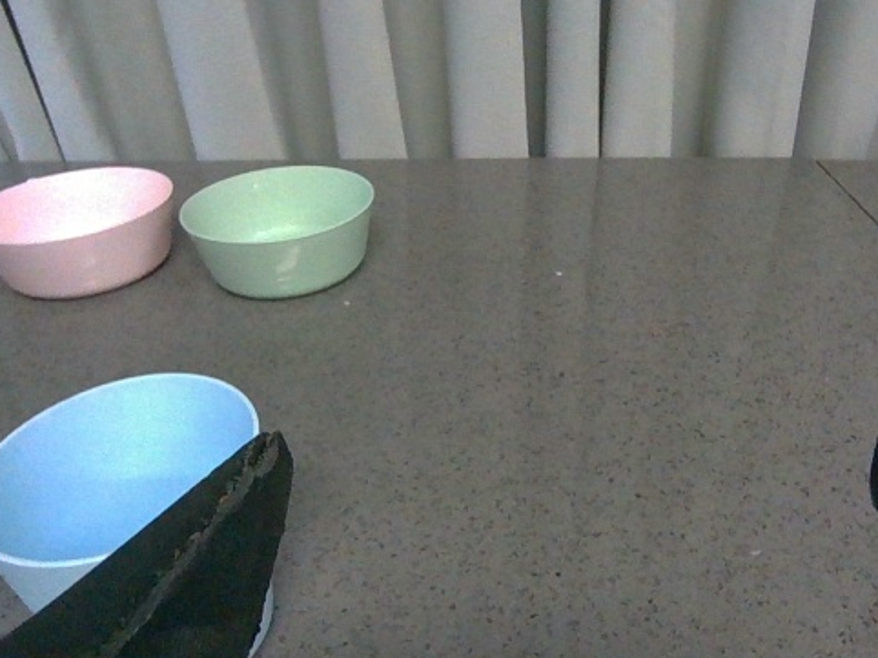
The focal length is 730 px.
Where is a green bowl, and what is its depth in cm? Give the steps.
Position in the image: (310, 246)
Edges: (195, 243), (368, 221)
Size in pixels = sqrt((368 - 195)**2 + (243 - 221)**2) = 174 px
Actual size ~ 10.1 cm
Distance from the camera = focal length * actual size / size in pixels = 730 * 10.1 / 174 = 42.4 cm
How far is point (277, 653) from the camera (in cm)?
24.2
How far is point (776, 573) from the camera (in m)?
0.267
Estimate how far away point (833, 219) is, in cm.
53.3
